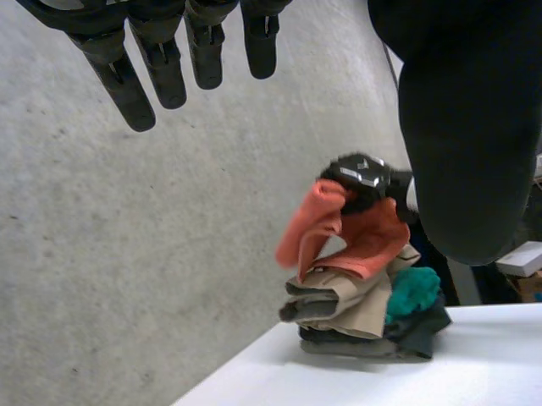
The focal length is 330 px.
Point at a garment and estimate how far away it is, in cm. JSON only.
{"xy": [417, 285], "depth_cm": 58.1}
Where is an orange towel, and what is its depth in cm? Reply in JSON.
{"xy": [375, 236], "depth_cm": 58.0}
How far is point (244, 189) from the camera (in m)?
0.98
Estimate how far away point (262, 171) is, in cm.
107.0
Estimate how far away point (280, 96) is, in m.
1.26
